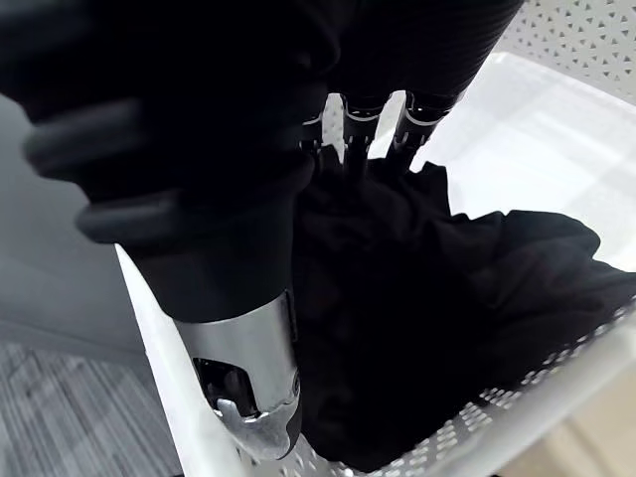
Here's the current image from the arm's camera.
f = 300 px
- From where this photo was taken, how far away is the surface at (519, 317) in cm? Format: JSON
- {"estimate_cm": 14.5}
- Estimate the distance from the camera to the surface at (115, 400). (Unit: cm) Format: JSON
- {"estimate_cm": 81.7}
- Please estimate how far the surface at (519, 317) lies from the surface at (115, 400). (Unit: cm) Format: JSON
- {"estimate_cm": 100.2}
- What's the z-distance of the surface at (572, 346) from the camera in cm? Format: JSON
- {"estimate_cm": 12.8}
